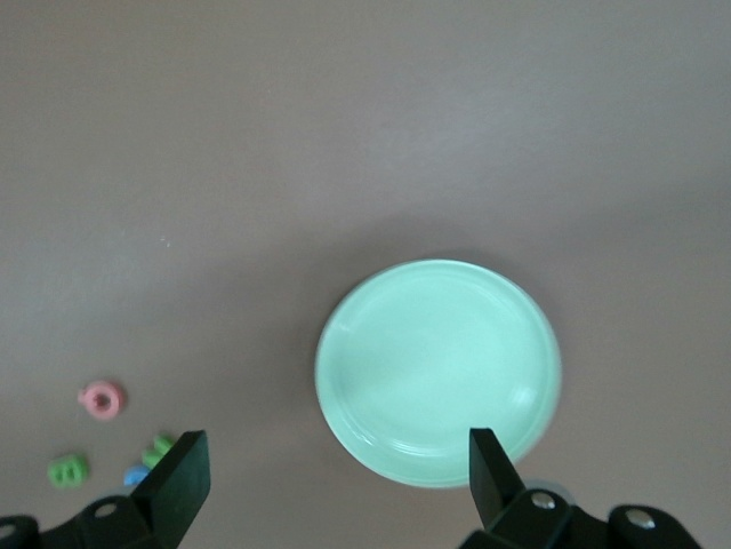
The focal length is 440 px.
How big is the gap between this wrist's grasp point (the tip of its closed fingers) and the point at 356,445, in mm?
232

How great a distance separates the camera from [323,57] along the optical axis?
0.349 meters

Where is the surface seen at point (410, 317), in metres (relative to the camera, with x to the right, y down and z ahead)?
(0.036, 0.035, 0.378)

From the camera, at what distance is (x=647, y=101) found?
13.53 inches

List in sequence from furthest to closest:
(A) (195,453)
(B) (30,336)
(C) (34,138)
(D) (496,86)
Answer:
1. (B) (30,336)
2. (C) (34,138)
3. (D) (496,86)
4. (A) (195,453)

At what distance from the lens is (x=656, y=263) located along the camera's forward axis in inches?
14.36

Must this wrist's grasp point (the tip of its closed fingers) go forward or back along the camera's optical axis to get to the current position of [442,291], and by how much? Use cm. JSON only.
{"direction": "forward", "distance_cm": 20.9}

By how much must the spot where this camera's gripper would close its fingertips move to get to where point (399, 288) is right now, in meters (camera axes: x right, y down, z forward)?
(0.037, -0.049, 0.209)

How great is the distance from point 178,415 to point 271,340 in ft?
0.383

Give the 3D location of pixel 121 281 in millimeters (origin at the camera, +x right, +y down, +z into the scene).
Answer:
(-217, 5, 387)

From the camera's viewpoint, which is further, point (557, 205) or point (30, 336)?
point (30, 336)

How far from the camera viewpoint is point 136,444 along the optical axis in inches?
16.30

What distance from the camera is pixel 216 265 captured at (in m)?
0.381

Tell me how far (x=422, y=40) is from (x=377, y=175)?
0.109 metres

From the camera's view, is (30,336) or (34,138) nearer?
(34,138)

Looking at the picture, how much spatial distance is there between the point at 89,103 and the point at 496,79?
33.2cm

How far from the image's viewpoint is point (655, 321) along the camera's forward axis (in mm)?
373

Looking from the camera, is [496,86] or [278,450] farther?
[278,450]

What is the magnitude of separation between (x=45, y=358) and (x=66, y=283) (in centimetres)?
7.7

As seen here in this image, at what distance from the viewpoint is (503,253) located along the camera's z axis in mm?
369

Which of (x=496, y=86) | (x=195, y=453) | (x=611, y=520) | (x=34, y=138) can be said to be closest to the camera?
(x=611, y=520)

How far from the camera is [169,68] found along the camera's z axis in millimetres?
355

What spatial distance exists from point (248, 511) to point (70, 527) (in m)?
0.363

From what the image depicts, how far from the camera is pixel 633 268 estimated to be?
366 mm

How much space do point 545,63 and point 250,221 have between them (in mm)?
268

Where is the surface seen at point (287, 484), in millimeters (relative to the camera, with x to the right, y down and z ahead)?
(-76, 196, 414)

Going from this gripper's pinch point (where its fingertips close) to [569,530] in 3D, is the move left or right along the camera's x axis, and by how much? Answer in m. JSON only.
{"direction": "right", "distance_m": 0.055}
